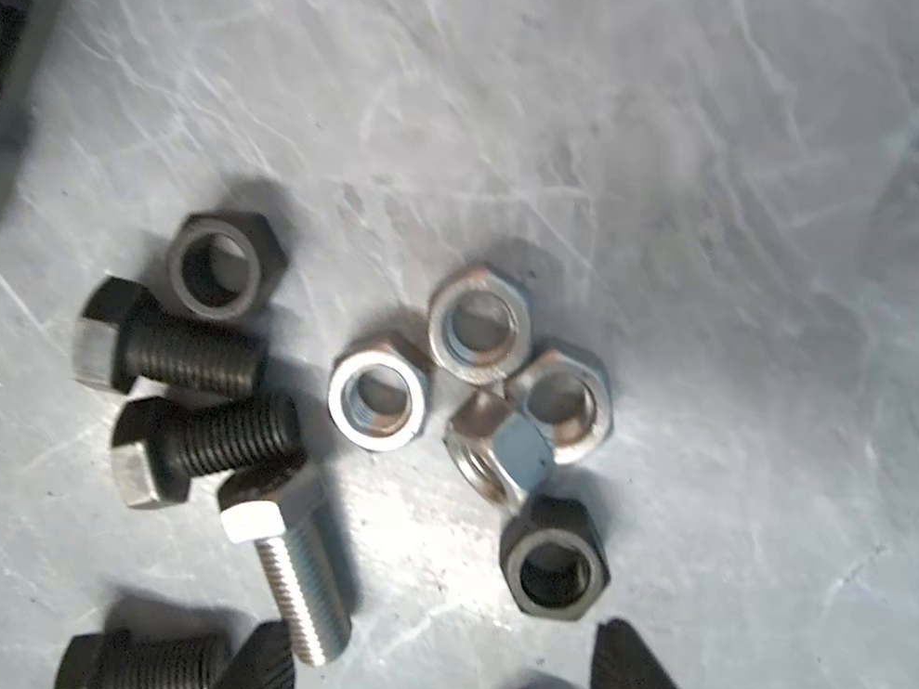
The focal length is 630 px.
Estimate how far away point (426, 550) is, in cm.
16.4
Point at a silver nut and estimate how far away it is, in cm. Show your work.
Location: (483, 331)
Endpoints: (480, 264), (480, 384)
Size in pixels = 384 − 264 = 120 px
Actual size ≈ 2.6 cm
Depth = focal length × actual size / size in pixels = 630 × 2.6 / 120 = 13.7 cm
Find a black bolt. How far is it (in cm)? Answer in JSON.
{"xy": [130, 343], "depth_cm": 14.4}
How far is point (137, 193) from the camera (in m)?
0.157
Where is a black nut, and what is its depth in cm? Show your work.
Location: (551, 555)
Endpoints: (505, 577), (600, 541)
Size in pixels = √((600 − 505)² + (577 − 541)²) = 102 px
Actual size ≈ 2.4 cm
Depth = focal length × actual size / size in pixels = 630 × 2.4 / 102 = 14.8 cm
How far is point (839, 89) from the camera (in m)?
0.135
